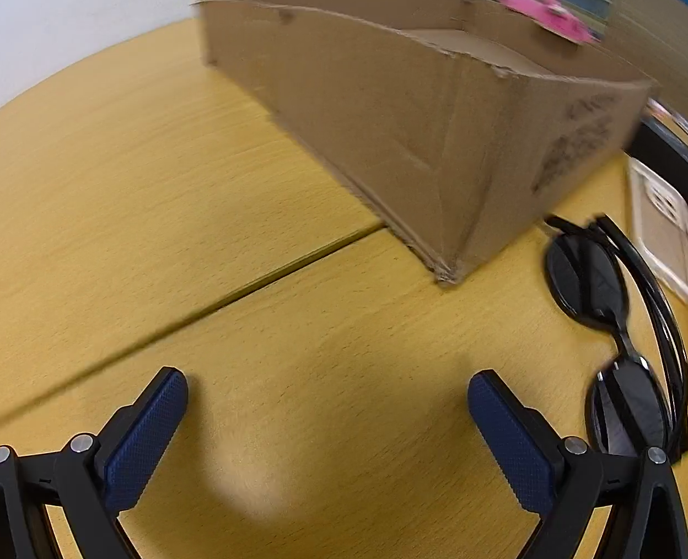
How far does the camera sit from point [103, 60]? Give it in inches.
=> approx. 14.8 inches
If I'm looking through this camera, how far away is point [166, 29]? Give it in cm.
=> approx. 45.7 centimeters
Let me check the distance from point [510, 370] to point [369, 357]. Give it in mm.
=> approx. 54 millimeters
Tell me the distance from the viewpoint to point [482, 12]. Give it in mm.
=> approx. 378 millimeters
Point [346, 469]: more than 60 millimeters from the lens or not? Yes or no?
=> yes
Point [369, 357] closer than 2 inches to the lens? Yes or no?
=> no
